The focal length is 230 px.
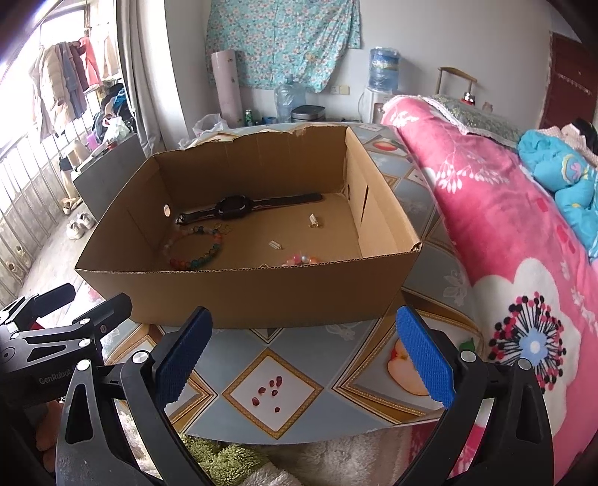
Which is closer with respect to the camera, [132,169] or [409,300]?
[409,300]

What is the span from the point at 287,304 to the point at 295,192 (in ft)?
0.70

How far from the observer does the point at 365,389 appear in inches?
6.79

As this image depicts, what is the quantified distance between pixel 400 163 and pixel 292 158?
0.778 ft

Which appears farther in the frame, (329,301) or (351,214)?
(351,214)

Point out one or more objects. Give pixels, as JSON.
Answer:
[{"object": "pink floral blanket", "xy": [505, 224]}]

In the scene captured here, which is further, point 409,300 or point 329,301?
point 409,300

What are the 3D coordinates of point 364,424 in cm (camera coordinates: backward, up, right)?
(-15.0, -15.4, 5.2)

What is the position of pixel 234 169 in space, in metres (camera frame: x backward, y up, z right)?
(-0.311, 0.111, -0.103)

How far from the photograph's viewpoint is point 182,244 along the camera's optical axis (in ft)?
0.97

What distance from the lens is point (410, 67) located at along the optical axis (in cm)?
137.4

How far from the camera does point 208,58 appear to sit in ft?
4.56

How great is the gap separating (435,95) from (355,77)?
128.8 centimetres

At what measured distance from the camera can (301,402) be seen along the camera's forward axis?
16.8 cm

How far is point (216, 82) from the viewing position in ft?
4.82

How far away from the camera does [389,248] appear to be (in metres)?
0.18

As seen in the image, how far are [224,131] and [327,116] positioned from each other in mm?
1590

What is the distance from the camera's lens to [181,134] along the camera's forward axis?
1492 mm
